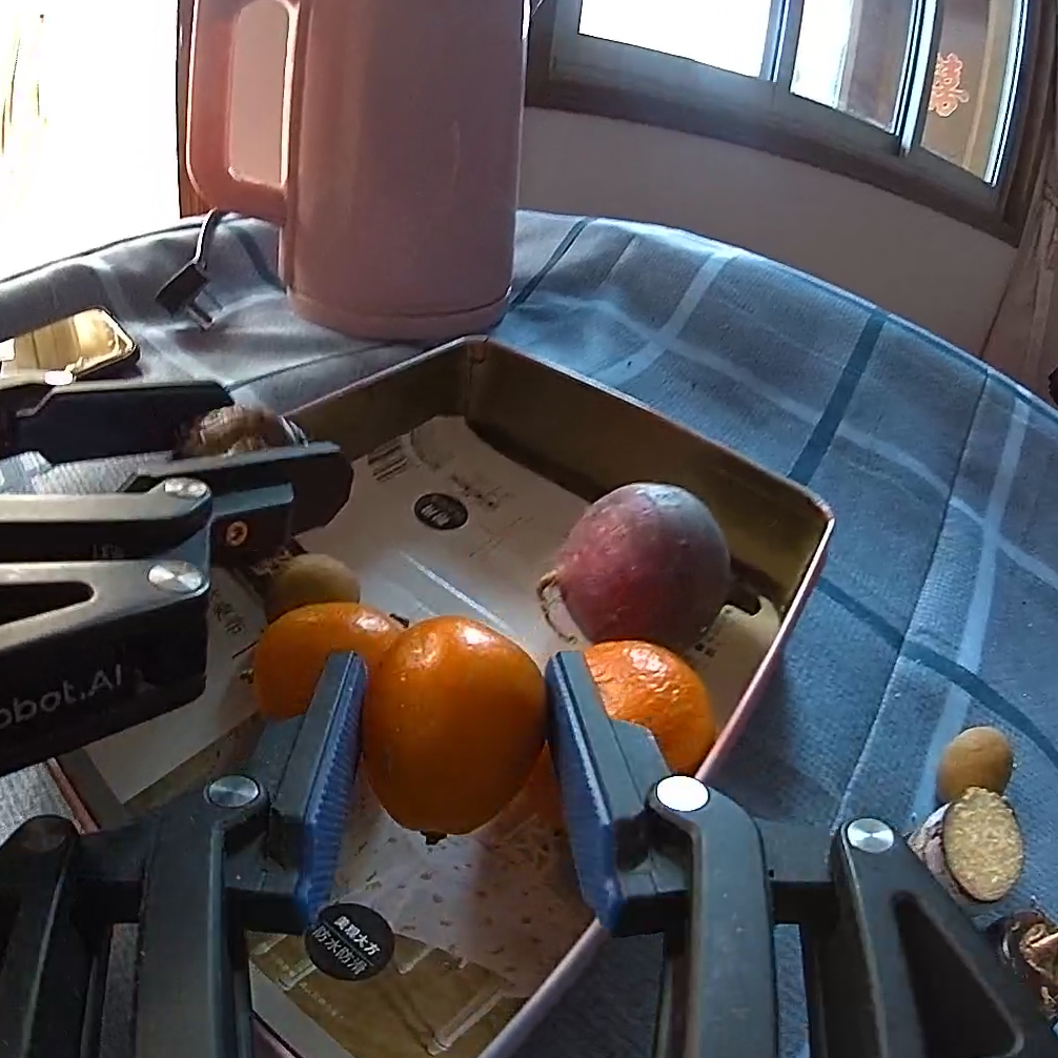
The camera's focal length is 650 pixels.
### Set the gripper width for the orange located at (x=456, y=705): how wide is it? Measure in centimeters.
3.2

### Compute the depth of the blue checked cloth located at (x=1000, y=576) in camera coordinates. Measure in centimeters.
21.2

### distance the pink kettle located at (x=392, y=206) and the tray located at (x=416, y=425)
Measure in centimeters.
14.1

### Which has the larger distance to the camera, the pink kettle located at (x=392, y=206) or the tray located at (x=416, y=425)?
pink kettle

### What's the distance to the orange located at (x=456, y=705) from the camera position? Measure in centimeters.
10.3

